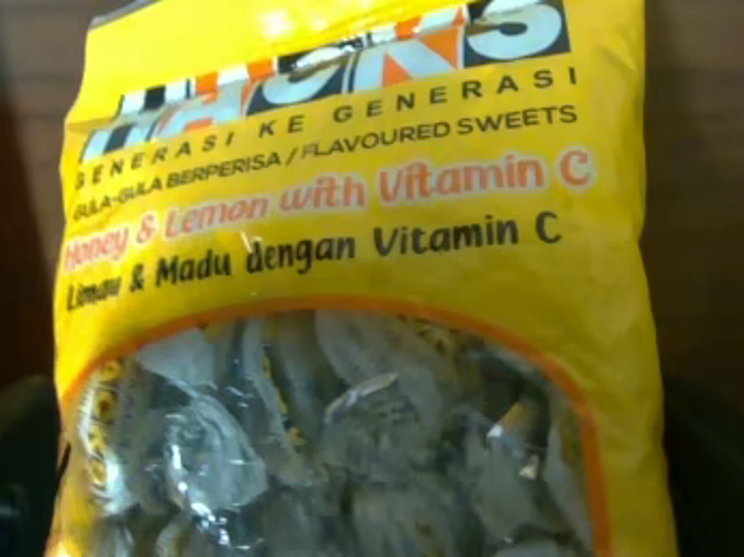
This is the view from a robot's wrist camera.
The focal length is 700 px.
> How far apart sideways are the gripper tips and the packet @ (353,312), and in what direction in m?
right: 0.002
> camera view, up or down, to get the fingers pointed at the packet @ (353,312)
up
